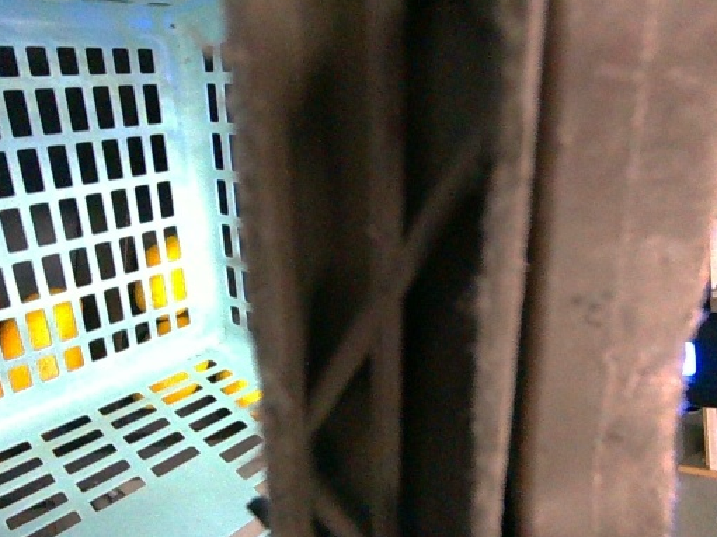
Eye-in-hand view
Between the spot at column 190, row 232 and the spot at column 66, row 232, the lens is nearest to the spot at column 66, row 232.
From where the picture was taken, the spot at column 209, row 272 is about 35.9 cm away.
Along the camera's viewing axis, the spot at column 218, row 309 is 36.9 cm out.
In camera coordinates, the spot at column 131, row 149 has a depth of 31.6 cm.
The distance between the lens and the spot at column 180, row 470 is 28.1 cm.
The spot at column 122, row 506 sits 26.1 cm from the camera.
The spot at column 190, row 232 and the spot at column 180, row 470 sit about 14.1 cm from each other.
